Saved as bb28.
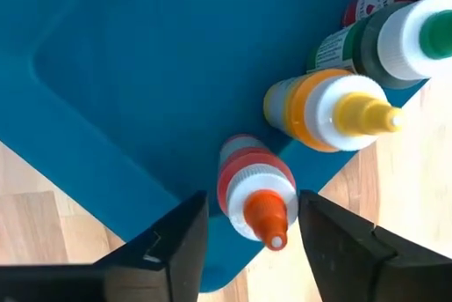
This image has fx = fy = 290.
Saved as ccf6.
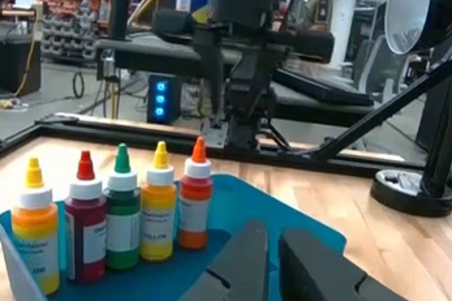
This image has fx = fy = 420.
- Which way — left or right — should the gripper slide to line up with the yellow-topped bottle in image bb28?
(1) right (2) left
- 1
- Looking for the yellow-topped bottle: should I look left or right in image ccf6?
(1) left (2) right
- 1
